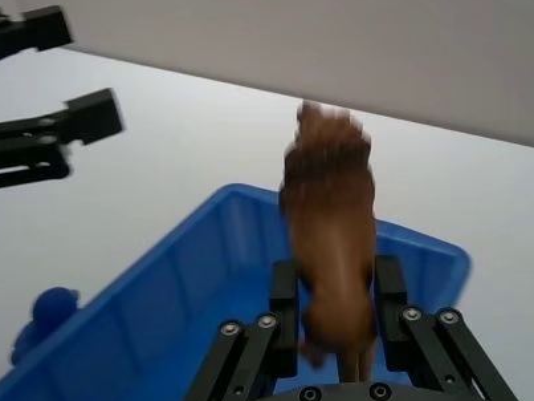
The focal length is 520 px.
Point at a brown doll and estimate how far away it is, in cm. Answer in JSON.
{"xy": [331, 209], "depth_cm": 16.7}
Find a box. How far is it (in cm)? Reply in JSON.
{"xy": [190, 274], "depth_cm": 34.6}
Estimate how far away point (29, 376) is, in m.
0.251
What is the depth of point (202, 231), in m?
0.351
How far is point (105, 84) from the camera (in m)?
0.707
